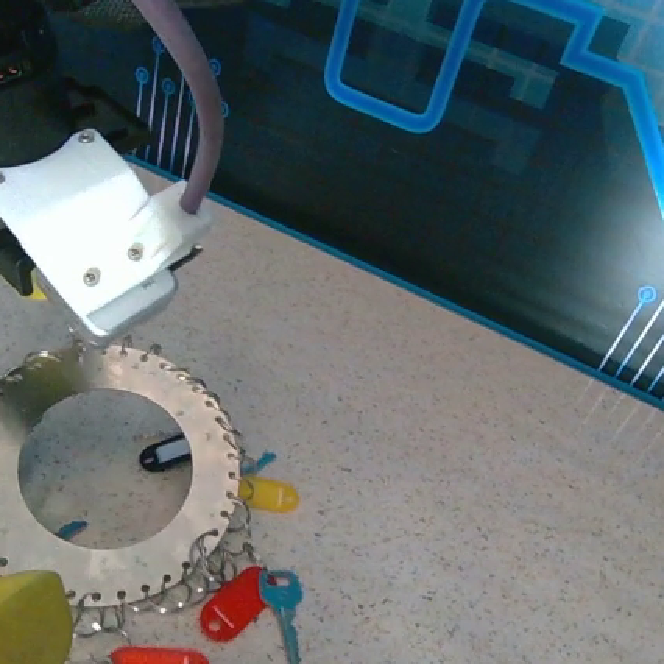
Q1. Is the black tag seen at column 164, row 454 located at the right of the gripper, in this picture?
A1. No

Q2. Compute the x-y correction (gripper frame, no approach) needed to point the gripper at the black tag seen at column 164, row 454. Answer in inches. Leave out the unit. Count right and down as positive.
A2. (-4.7, 5.2)

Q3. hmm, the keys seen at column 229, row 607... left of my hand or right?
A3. left

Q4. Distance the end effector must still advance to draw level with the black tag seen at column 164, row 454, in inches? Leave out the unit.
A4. 9.4

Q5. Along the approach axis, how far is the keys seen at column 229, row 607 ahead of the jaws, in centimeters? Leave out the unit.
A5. 15.6

